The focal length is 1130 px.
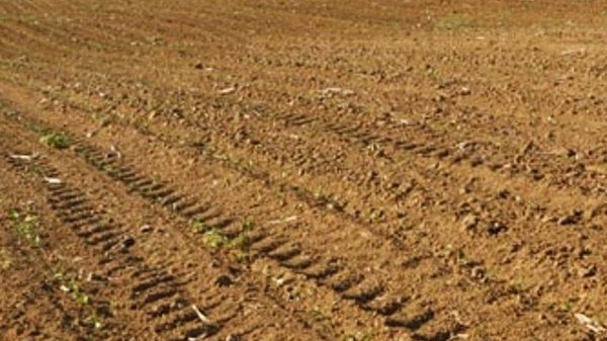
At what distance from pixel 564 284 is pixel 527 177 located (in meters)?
2.02

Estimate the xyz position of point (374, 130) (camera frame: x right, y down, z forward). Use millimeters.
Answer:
(620, -353, 9844)

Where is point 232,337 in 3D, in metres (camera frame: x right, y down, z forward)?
(-0.35, 0.81, 5.53)

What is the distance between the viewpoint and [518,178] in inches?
308

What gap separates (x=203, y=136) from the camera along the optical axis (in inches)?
399

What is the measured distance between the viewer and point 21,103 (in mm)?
13268

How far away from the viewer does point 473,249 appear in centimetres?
651

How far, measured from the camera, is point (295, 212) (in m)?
7.50

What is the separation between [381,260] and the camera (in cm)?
646

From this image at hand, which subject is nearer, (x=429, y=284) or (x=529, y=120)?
(x=429, y=284)

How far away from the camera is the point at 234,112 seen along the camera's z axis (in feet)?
36.8

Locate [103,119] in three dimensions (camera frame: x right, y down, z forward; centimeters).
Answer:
(-203, -52, 1150)

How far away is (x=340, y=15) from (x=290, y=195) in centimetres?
1336

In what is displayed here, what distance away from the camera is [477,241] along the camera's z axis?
21.7 feet

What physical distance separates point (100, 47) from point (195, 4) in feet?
23.0

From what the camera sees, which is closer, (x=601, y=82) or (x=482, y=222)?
(x=482, y=222)

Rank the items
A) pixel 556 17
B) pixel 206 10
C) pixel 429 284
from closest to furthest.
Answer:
1. pixel 429 284
2. pixel 556 17
3. pixel 206 10

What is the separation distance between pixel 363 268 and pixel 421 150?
2.74m

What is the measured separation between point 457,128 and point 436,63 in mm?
4004

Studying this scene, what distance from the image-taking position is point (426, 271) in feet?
20.4

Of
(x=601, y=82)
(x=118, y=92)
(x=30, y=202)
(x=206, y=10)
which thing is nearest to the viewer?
(x=30, y=202)

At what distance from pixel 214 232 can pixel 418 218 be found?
4.25ft

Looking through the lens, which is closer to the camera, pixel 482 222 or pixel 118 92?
pixel 482 222
